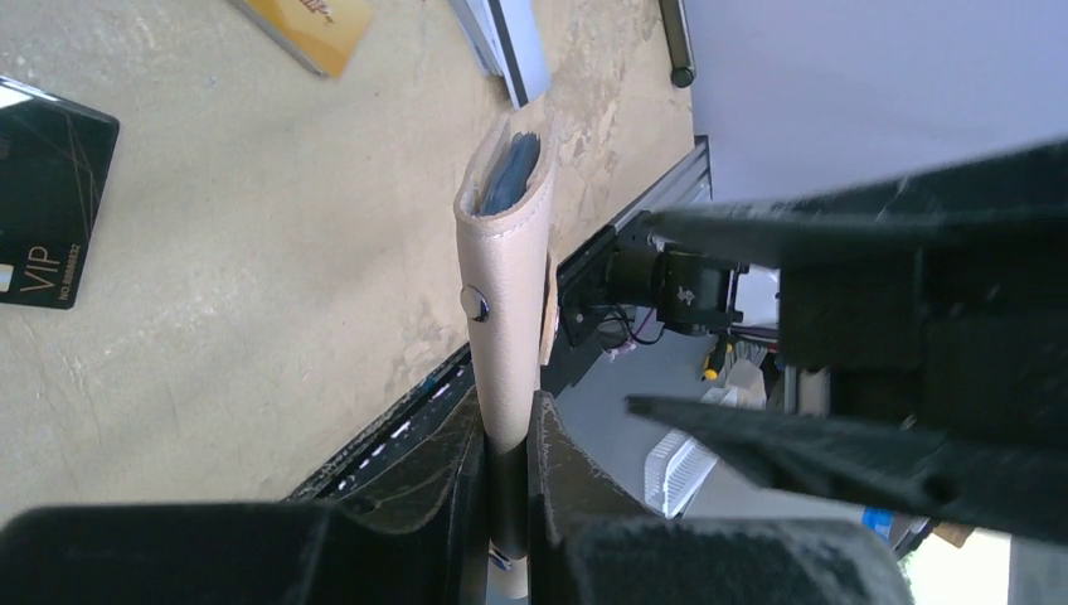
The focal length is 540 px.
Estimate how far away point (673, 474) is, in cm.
77.1
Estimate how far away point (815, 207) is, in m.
0.160
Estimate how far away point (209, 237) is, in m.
0.290
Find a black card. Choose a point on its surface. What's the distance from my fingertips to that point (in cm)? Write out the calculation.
Where the fingertips would meet: at (513, 396), depth ≈ 14.8 cm
Black card: at (57, 135), depth ≈ 22.7 cm
Ahead = object depth - fingertip depth = 22.7 - 14.8 = 7.9 cm
Right of the fingertips ≈ -19.7 cm
Down from the fingertips ≈ -9.7 cm
Straight-line distance = √(ahead² + right² + down²) = √(7.9² + (-19.7)² + (-9.7)²) = 23.3 cm
